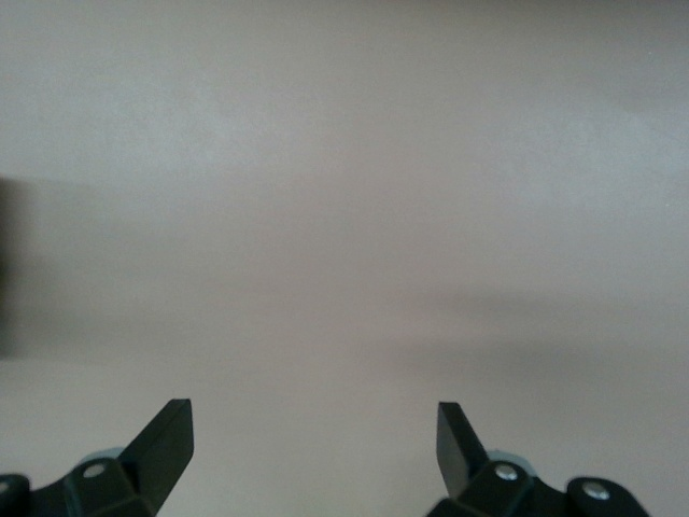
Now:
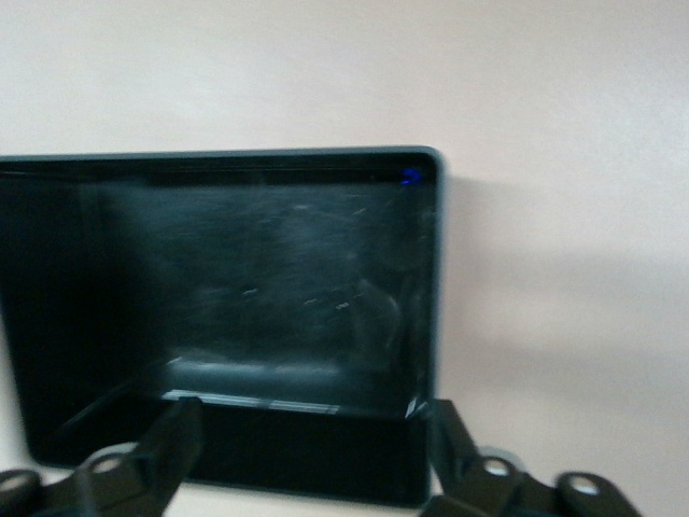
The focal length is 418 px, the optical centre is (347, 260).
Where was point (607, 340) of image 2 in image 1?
[554, 260]
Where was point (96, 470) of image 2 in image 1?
on the gripper
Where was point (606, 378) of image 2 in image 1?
[556, 284]
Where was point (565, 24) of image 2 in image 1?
[513, 77]
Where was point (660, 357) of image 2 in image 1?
[584, 267]
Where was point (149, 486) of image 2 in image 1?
on the gripper
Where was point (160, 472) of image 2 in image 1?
on the gripper
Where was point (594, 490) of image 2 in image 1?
on the gripper
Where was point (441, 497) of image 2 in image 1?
on the gripper
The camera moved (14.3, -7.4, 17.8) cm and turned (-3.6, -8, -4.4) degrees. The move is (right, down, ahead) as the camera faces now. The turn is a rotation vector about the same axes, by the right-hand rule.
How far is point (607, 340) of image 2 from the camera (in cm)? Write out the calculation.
In image 1: (554, 260)
Lens distortion: small
Without the rotation = (554, 260) rotated by (3.6, 8, 4.4) degrees = (633, 252)
Parallax in y = 252 − 340 = -88 px
Pixels from centre = 252 − 260 = -8 px
Depth = (focal length × move down − pixels from centre × move ahead) ÷ parallax = (418 × (-7.4) − (-8) × 17.8) ÷ (-88) = (-3093.2 − (-142.4)) ÷ (-88) = -2950.8 ÷ (-88) = 33.5 cm
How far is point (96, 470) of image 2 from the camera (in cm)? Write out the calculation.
In image 1: it moves with the camera, so can't triangulate
Depth ≈ 10.4 cm
